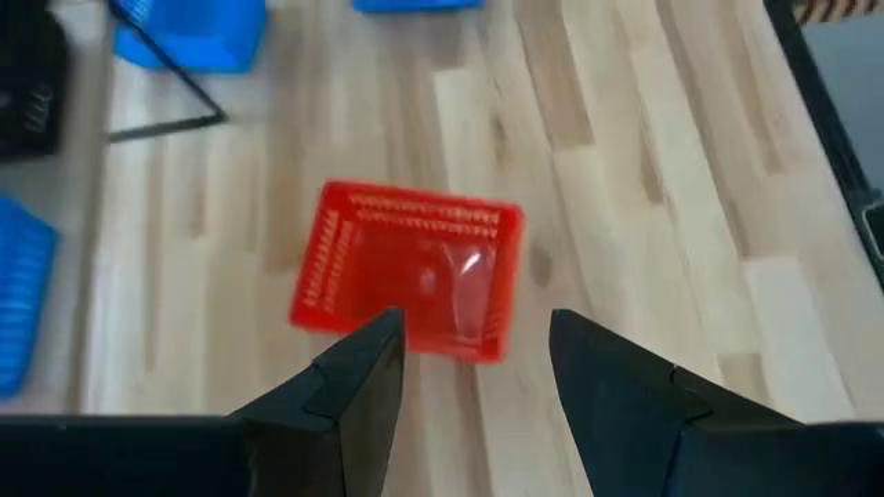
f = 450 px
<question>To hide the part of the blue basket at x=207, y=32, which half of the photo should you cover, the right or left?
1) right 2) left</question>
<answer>2</answer>
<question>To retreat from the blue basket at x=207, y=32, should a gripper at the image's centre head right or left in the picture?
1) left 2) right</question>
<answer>2</answer>
